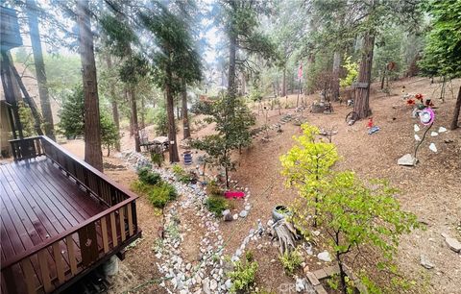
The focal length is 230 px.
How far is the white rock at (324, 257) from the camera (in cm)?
474.2
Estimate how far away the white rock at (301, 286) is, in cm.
426.0
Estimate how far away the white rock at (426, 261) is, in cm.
424.6
